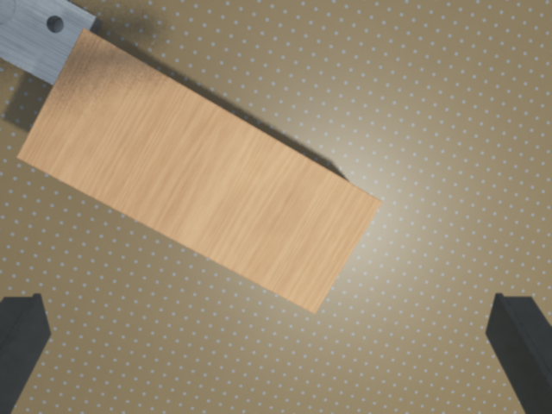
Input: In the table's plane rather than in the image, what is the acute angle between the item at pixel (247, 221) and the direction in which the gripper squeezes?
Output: 30 deg
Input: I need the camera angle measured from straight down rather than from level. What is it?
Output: 11 deg
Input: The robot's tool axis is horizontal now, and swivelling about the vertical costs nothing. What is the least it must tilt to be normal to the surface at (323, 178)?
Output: 90 deg
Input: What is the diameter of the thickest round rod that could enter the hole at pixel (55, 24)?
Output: 0.4 in
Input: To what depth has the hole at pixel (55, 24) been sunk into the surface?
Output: 0.6 in
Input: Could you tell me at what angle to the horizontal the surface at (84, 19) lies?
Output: 0 deg
